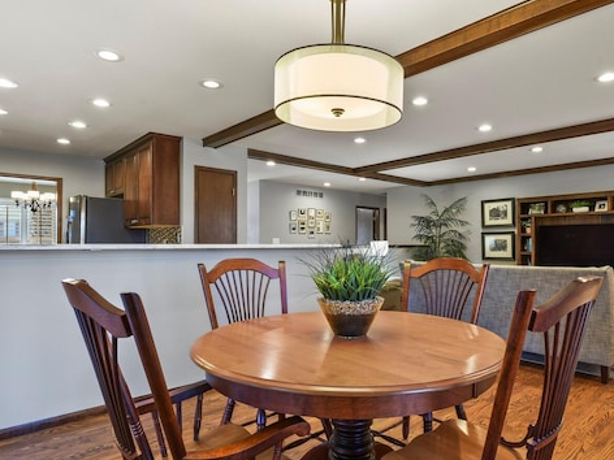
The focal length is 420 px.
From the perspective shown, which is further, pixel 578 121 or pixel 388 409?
pixel 578 121

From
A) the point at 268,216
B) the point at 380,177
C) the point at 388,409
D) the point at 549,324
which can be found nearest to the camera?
the point at 549,324

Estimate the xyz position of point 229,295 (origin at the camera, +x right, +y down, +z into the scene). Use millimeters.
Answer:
(-400, 347, 2266)

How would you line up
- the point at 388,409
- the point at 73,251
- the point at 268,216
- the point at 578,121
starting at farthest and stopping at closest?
the point at 268,216 → the point at 578,121 → the point at 73,251 → the point at 388,409

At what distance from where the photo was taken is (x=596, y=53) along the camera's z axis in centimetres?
263

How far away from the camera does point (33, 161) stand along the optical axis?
5.99 m

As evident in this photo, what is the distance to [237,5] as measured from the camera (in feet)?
7.40

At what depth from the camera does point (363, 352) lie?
51.1 inches

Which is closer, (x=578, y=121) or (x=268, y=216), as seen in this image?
(x=578, y=121)

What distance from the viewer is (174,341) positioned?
10.2 feet

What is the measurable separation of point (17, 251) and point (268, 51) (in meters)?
1.89

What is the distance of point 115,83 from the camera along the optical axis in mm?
3417

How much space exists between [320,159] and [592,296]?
18.3 ft

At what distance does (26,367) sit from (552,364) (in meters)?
2.78

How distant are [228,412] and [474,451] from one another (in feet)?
3.17

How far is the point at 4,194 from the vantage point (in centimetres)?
762

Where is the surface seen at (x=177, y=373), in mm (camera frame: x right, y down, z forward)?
(-923, 1039, 3135)

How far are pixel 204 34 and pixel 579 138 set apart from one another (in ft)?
14.6

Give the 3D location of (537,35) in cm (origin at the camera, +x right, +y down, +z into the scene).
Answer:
(138, -116, 242)

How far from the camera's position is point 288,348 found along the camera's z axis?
54.0 inches

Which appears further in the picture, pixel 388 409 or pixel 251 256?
pixel 251 256

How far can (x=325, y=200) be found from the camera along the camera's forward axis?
982 cm

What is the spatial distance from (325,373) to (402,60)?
231 cm
